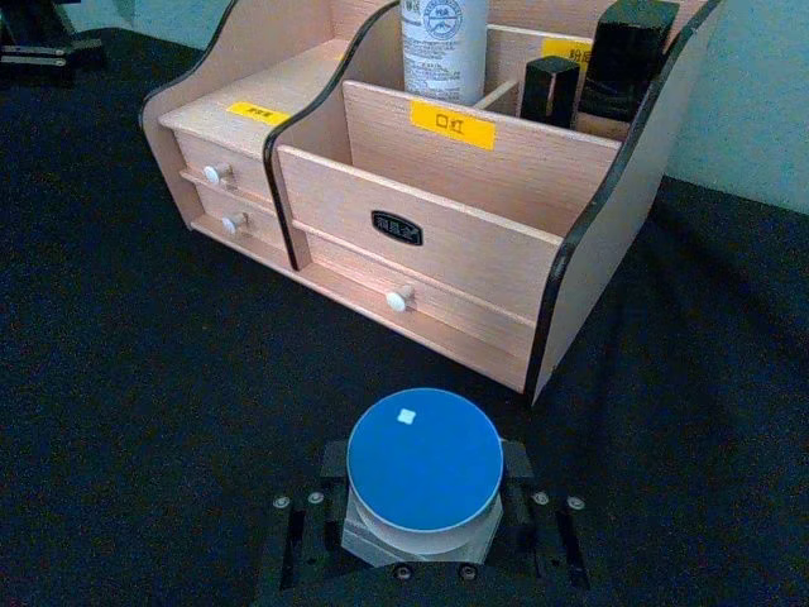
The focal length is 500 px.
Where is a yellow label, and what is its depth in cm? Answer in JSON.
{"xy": [456, 125], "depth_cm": 25.5}
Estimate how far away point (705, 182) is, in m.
0.381
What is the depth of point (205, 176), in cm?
33.2
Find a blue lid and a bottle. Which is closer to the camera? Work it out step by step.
Blue lid: pixel (425, 449), depth ≈ 14.9 cm
Bottle: pixel (443, 30), depth ≈ 24.1 cm
Comparison: 14.9 < 24.1
Closer to the camera: blue lid
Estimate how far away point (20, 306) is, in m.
0.322
